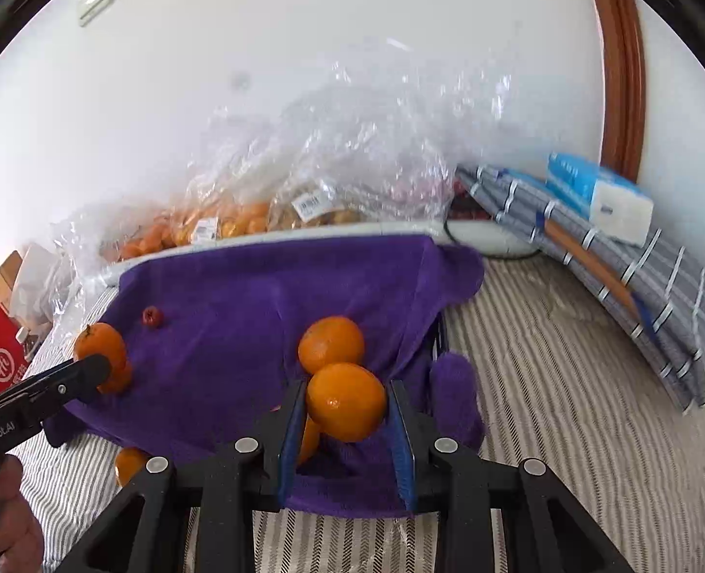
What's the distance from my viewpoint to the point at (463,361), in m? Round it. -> around 0.14 meters
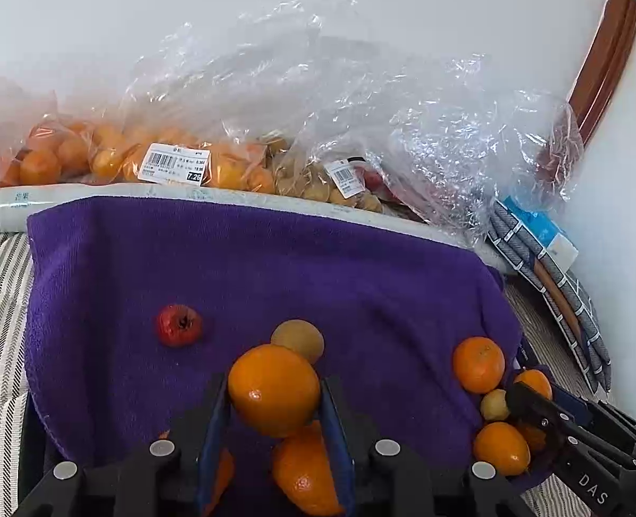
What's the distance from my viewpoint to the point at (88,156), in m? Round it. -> around 0.23 meters
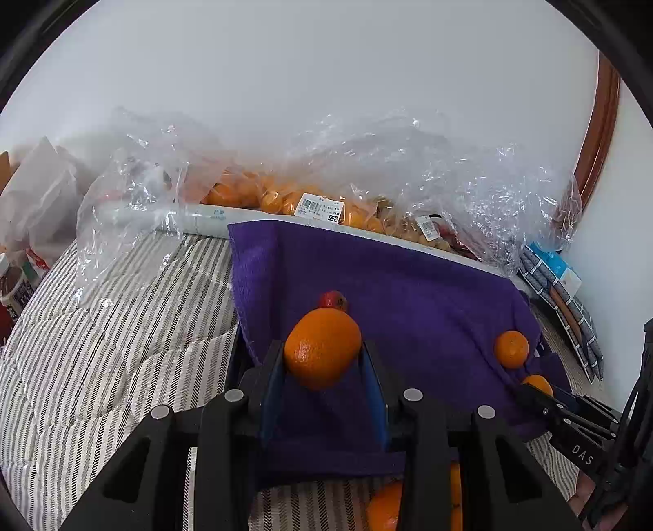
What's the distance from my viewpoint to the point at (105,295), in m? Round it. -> around 0.16 meters
